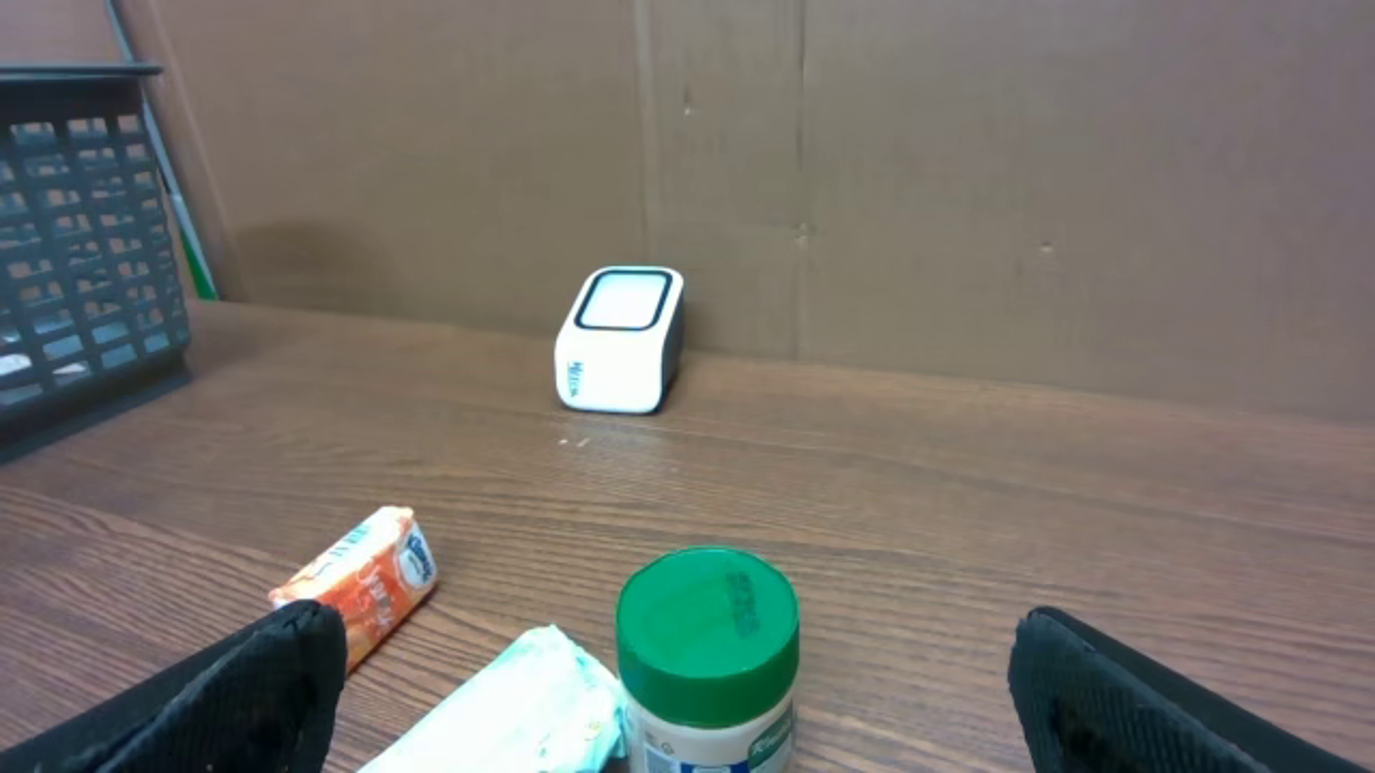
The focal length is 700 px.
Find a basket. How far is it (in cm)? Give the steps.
Position in the image: (93, 308)
Endpoints: (94, 67), (94, 396)
Span in the image = 396 − 67 = 329 px
Actual span ≈ 26.5 cm
Distance = focal length × actual span ÷ span in the image = 700 × 26.5 ÷ 329 = 56.4 cm
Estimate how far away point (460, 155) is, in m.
0.713
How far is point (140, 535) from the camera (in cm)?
44.6
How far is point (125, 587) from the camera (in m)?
0.400
